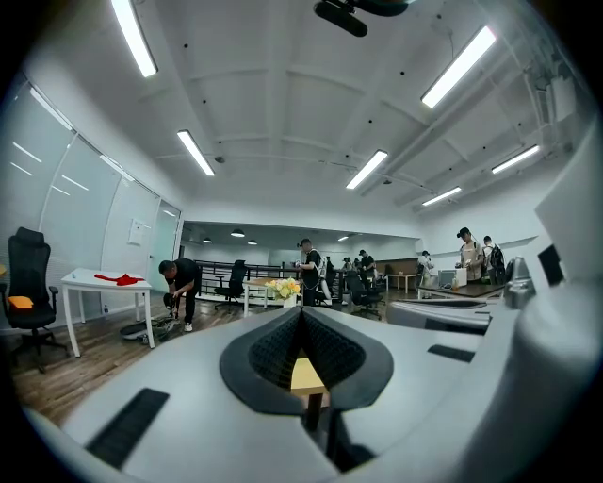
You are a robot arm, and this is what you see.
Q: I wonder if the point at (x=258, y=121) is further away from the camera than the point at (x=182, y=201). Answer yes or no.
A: no
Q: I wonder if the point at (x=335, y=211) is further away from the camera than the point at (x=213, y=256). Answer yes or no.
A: no
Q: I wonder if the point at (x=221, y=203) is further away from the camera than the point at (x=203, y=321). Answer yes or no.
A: yes
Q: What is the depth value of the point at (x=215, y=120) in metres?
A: 2.08
